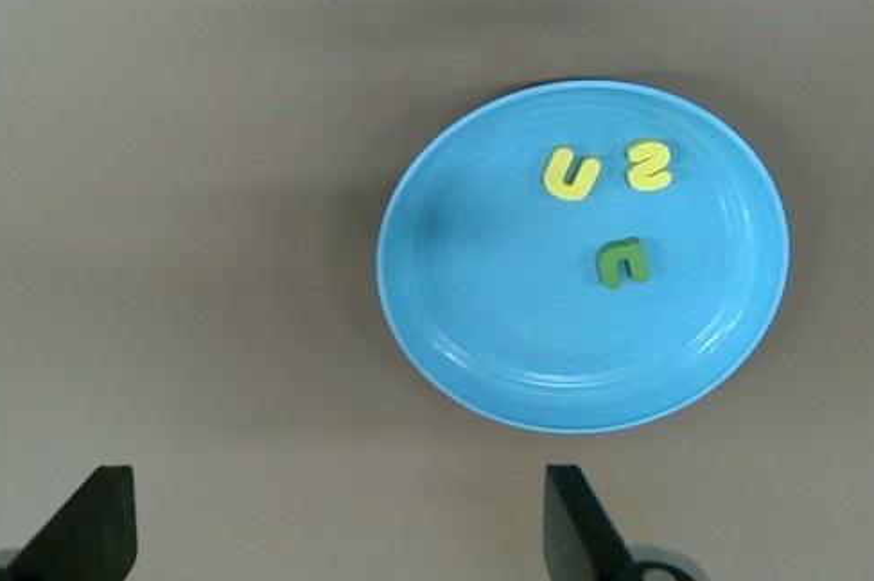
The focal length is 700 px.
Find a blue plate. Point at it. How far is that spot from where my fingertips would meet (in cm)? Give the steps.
Where the fingertips would meet: at (342, 480), depth ≈ 16.4 cm
Blue plate: at (566, 307), depth ≈ 37.0 cm
Forward = object depth - fingertip depth = 37.0 - 16.4 = 20.6 cm
Right of the fingertips ≈ 10.6 cm
Down from the fingertips ≈ -1.4 cm
Total distance = sqrt(forward^2 + right^2 + down^2) = sqrt(20.6^2 + 10.6^2 + (-1.4)^2) = 23.2 cm
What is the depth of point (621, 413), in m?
0.377
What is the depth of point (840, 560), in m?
0.426
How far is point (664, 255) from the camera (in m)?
0.351
